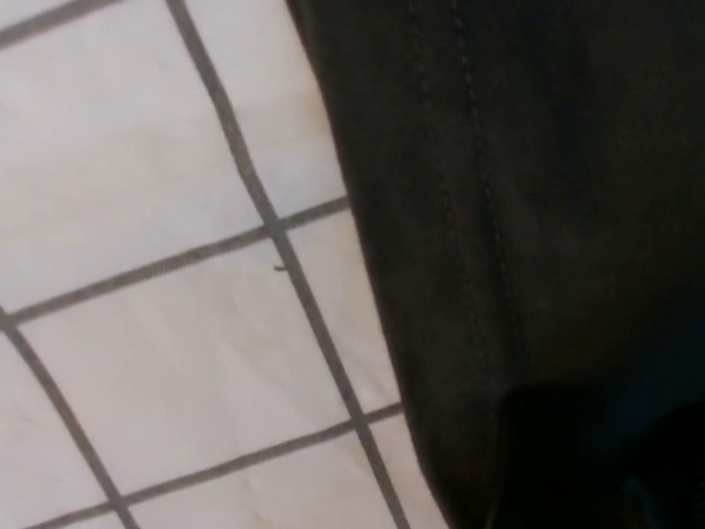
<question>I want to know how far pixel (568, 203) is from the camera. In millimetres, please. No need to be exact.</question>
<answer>About 104 mm.</answer>
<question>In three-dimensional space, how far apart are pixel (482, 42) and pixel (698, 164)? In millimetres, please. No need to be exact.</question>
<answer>Just about 39 mm.</answer>
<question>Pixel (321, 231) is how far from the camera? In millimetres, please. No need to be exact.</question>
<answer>It's roughly 108 mm from the lens.</answer>
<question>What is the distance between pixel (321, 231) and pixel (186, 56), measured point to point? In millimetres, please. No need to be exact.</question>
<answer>I'd say 33 mm.</answer>
